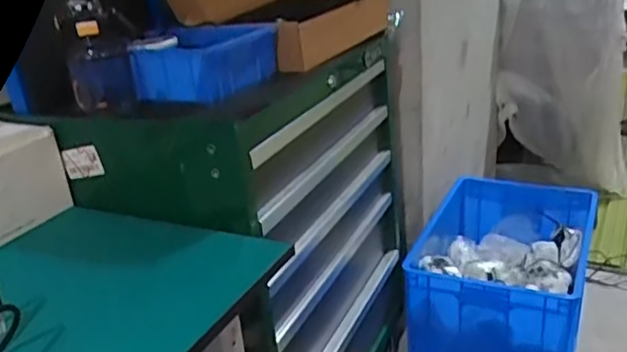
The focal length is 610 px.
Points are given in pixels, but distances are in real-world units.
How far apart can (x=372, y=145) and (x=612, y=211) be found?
1310mm

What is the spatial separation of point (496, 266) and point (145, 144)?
1083mm

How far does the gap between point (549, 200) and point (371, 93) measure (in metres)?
0.832

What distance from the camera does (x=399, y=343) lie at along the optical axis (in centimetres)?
161.1

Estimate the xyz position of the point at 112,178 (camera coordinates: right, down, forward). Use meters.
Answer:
(-0.301, 0.003, 0.905)

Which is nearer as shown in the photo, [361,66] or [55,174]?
[55,174]

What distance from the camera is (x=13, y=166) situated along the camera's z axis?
843 millimetres

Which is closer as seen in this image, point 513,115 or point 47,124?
point 47,124

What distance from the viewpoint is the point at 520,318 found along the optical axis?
55.41 inches

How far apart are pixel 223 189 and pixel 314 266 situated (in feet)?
2.729

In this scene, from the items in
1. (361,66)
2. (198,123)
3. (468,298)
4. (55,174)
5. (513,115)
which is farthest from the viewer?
(513,115)

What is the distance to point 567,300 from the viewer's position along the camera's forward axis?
52.89 inches

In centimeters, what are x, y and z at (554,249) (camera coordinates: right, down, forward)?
(71.3, 21.8, 179.2)

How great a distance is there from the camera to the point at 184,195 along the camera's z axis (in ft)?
2.825

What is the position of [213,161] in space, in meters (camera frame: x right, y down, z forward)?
(-0.137, -0.019, 0.826)

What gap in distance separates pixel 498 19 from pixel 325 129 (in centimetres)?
134.6

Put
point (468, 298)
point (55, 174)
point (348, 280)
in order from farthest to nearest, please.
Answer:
point (348, 280) → point (468, 298) → point (55, 174)

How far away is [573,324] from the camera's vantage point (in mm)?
1389

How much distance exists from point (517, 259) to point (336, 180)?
78.8 centimetres

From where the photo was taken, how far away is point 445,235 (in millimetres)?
1954

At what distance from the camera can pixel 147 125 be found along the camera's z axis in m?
0.860

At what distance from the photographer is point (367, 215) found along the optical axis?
1.546 meters

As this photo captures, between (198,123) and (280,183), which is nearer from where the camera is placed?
(198,123)
